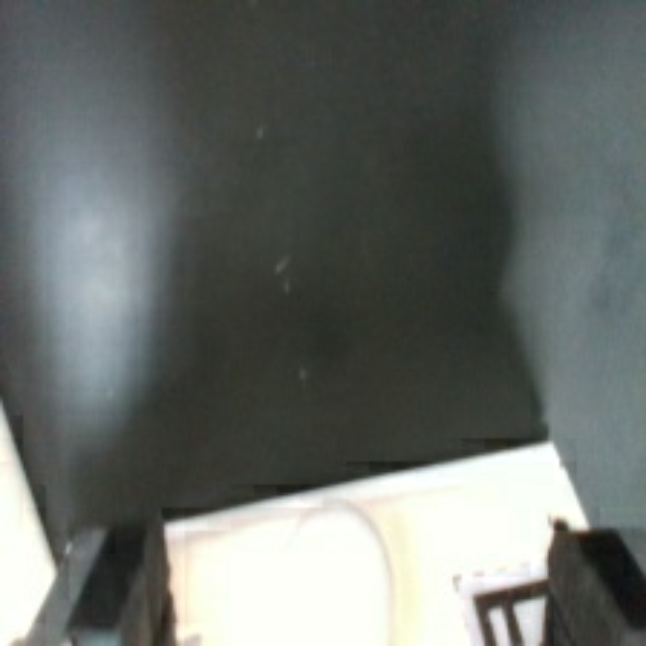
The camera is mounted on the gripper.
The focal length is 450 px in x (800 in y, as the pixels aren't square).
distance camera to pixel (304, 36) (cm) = 8
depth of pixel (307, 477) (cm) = 11
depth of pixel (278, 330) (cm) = 9
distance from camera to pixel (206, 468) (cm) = 10
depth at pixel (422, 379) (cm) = 10
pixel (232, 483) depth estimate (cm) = 10
